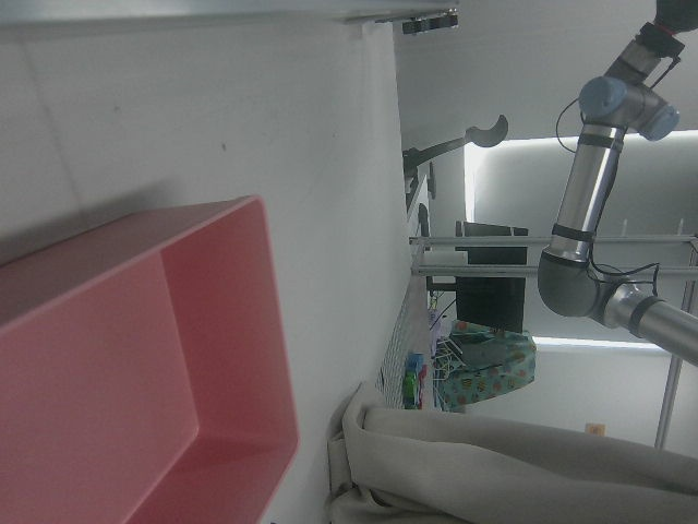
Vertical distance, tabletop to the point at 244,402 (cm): 5.5
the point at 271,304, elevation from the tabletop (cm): 9.7
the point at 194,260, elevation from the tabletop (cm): 3.5
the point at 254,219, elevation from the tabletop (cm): 9.5
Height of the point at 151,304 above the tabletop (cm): 0.0
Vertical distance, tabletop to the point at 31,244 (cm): 0.0
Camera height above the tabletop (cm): 27.8
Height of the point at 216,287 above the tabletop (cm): 5.0
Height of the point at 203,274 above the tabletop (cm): 4.0
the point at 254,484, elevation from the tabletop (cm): 8.4
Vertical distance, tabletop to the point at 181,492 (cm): 2.8
